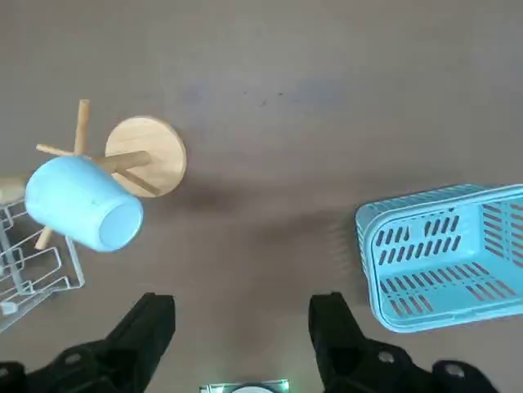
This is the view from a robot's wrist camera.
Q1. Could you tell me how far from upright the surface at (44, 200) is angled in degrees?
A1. 74°

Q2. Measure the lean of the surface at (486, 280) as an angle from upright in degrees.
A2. 5°

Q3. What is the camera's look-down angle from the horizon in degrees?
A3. 77°

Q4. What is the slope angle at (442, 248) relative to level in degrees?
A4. 0°

